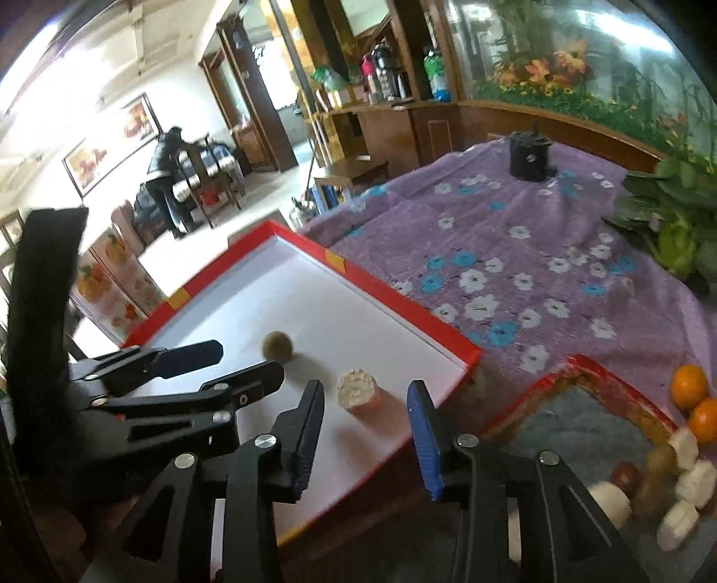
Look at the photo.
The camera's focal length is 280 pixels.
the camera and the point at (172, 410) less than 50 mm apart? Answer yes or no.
no
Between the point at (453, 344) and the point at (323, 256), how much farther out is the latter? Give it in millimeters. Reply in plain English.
76 mm farther.
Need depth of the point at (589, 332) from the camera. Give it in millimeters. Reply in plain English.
I'd say 145 mm.
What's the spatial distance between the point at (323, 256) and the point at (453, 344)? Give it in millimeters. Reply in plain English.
It comes to 132 mm.
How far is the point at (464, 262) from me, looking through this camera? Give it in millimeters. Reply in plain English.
Its depth is about 224 mm.
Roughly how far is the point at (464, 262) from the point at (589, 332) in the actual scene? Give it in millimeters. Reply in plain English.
Approximately 121 mm.
